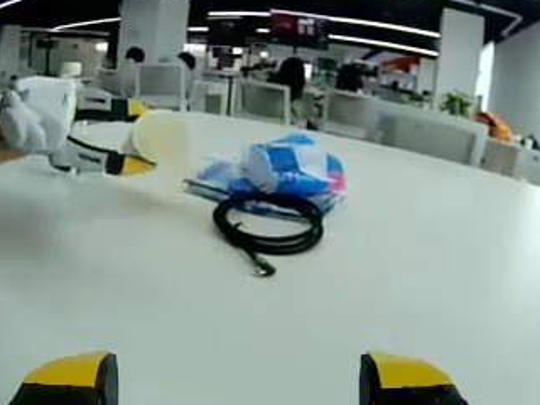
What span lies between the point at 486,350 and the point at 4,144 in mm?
503

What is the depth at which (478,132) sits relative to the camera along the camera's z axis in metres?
1.13

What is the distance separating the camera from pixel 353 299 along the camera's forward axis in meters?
0.31

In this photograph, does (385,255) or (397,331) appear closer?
(397,331)

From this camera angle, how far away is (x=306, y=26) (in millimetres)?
4879

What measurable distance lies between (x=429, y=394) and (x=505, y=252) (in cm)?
48.3

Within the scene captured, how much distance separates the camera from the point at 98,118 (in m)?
0.38

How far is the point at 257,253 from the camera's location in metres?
0.36

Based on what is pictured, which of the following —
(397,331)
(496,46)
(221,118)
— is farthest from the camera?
(496,46)

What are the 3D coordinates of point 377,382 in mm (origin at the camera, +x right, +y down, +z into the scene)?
(33, 53, 94)

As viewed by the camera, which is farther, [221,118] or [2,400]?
[221,118]

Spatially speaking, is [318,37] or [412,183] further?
[318,37]

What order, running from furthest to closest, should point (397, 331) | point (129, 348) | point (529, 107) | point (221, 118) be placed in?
1. point (529, 107)
2. point (221, 118)
3. point (397, 331)
4. point (129, 348)

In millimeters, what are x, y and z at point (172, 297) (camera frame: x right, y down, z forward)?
(-78, 78, 277)

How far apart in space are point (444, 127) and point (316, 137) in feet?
1.69

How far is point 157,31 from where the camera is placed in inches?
188.10

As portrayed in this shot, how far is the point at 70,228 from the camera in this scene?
354mm

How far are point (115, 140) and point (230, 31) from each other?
15.974 ft

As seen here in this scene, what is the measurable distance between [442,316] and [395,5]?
5.90 metres

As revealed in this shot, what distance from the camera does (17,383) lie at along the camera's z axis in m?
0.15

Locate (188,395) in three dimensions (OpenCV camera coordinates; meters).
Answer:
(-0.046, 0.116, 0.187)

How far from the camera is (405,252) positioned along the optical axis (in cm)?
41.4

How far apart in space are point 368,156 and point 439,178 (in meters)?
0.21
